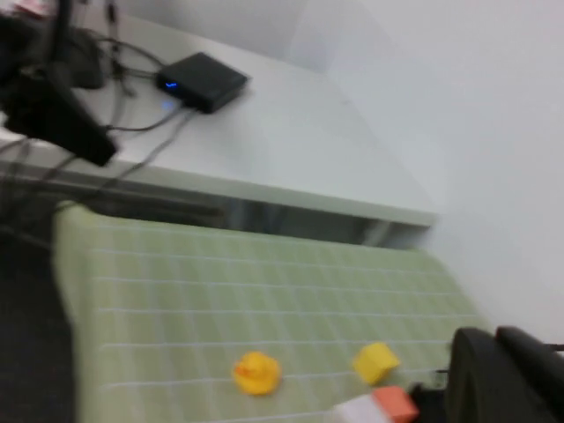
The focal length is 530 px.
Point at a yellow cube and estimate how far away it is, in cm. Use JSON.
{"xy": [377, 363], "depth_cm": 62.9}
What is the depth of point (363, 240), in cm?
109.9
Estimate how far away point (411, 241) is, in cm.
109.1
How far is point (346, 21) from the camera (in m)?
1.394
